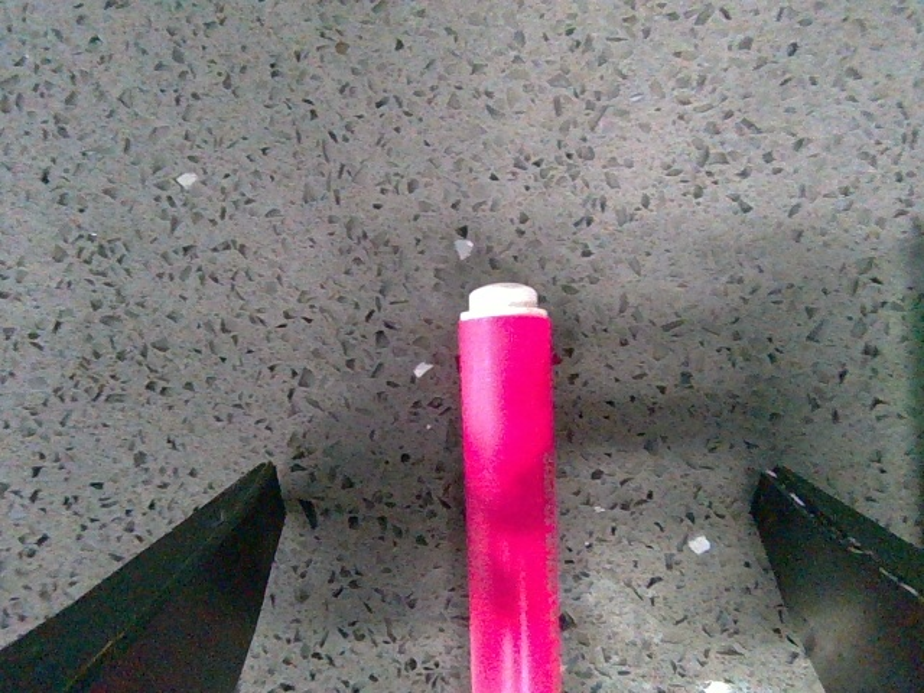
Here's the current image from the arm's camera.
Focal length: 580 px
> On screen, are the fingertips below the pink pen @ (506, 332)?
Yes.
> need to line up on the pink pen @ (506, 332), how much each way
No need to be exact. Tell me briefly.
Go 0 centimeters to the left and 3 centimeters up.
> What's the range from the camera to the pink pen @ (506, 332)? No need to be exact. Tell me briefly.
Maybe 9 centimeters.
